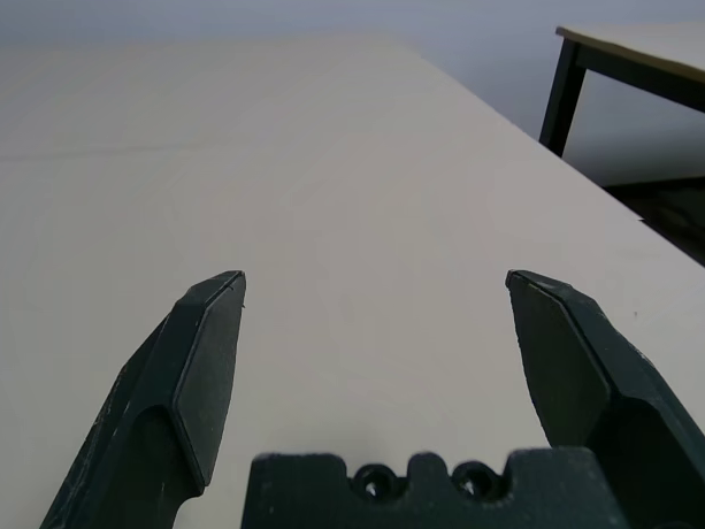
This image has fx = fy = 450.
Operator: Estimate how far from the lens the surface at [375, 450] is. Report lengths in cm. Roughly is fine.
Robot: 20 cm.
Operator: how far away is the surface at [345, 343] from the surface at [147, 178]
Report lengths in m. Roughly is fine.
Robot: 0.26 m.
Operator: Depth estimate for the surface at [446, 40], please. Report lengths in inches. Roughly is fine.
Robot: 48 in.
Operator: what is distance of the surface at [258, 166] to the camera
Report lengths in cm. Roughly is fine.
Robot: 42 cm.
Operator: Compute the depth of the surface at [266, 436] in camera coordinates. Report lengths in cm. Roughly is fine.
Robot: 20 cm.
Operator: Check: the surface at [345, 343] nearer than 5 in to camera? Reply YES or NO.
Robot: NO.
